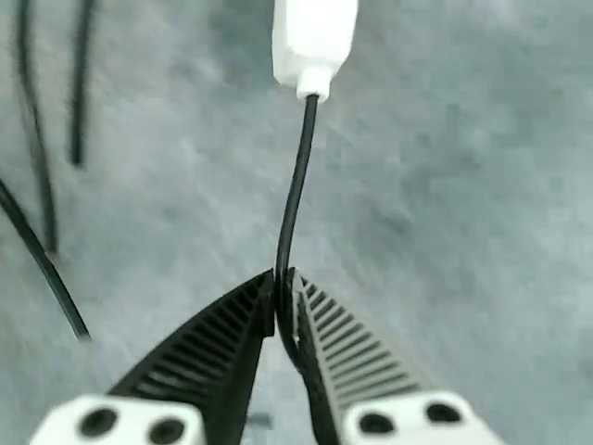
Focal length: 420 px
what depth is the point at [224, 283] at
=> 19.6 centimetres.
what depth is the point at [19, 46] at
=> 16.0 centimetres.
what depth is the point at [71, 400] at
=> 23.1 centimetres.
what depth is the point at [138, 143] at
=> 17.2 centimetres.
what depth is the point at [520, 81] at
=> 15.4 centimetres.
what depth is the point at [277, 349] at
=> 20.9 centimetres.
